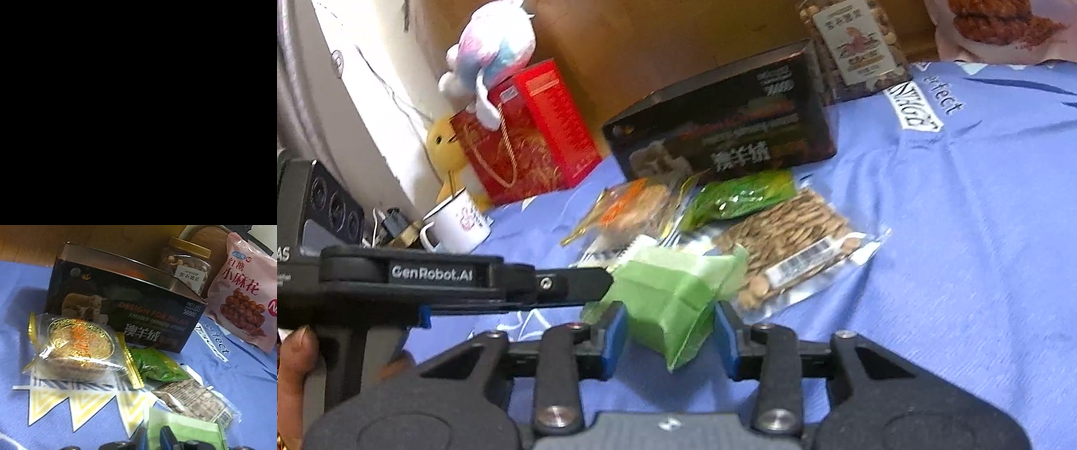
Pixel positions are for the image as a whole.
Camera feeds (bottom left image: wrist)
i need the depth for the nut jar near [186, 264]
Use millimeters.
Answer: 421 millimeters
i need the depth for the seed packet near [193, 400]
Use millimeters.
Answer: 236 millimeters
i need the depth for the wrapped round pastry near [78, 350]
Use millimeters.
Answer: 196 millimeters
